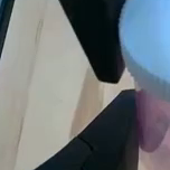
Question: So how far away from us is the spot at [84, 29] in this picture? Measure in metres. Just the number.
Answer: 0.069

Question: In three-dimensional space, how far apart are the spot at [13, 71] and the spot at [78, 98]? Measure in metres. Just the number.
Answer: 0.090

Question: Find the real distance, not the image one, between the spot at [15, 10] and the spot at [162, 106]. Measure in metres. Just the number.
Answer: 0.342

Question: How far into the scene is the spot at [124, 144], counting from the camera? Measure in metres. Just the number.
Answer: 0.075

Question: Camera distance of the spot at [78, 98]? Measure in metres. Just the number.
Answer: 0.295

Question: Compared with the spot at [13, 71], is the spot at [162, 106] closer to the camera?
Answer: Yes

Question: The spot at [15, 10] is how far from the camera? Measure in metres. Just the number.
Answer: 0.389

